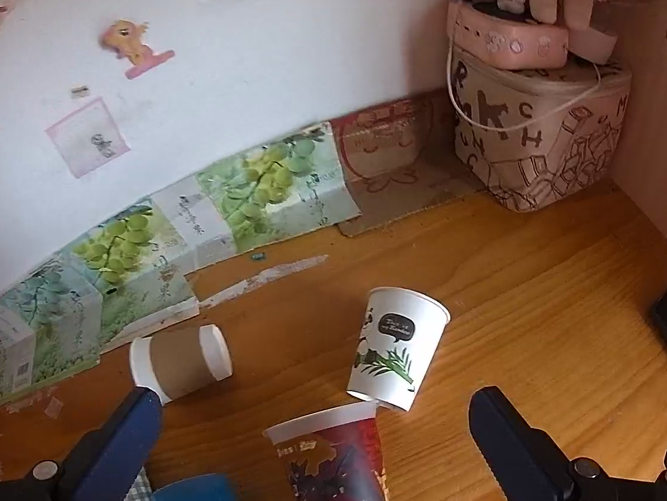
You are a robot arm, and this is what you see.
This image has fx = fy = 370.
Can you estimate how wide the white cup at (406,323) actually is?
6 centimeters
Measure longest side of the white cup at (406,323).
9 centimeters
